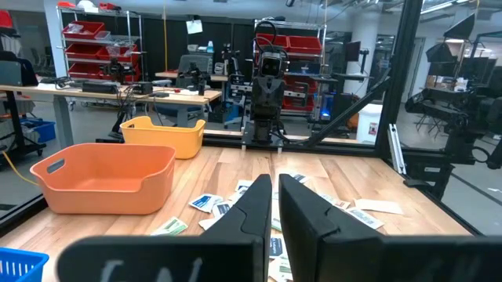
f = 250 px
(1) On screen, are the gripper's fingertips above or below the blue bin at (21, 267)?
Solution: In the picture, the gripper's fingertips are above the blue bin at (21, 267).
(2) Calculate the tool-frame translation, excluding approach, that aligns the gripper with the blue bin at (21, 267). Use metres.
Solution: Go 0.245 m to the left and 0.150 m down.
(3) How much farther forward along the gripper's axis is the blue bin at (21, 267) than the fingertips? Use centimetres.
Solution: Still 10.0 cm.
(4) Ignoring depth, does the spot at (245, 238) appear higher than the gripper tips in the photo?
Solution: No.
